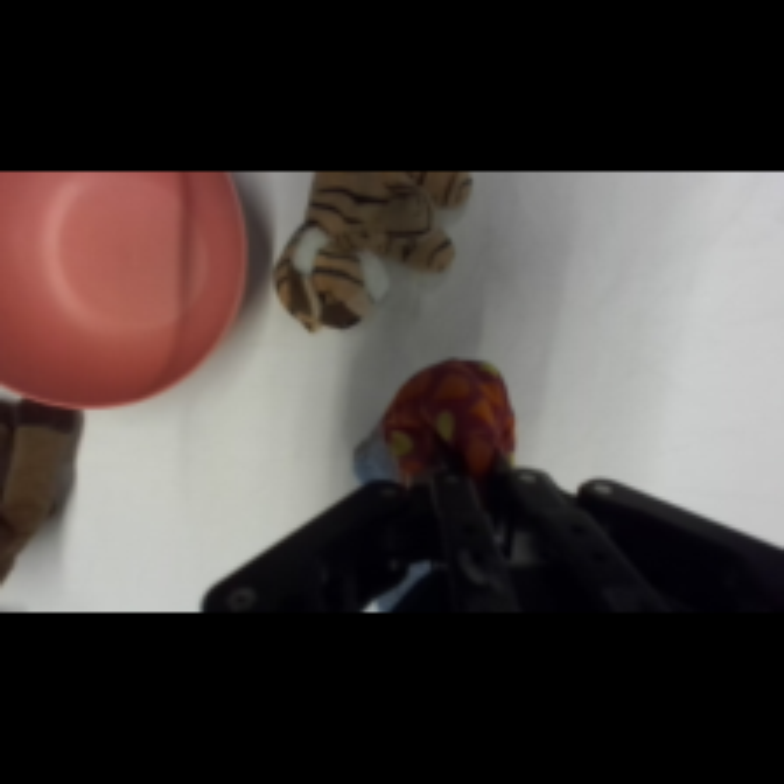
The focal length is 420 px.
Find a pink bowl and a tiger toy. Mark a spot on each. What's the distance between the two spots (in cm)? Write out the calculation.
Pink bowl: pixel (117, 288), depth ≈ 27.5 cm
Tiger toy: pixel (330, 274), depth ≈ 23.3 cm
Gap in the image plane ≈ 14.5 cm
Depth gap = 27.5 − 23.3 = 4.2 cm
Total distance = √(gap in the image plane² + depth gap²) = √(14.5² + 4.2²) = 15.1 cm
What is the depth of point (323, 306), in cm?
24.2
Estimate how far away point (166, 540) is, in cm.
31.2
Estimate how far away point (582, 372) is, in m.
0.30
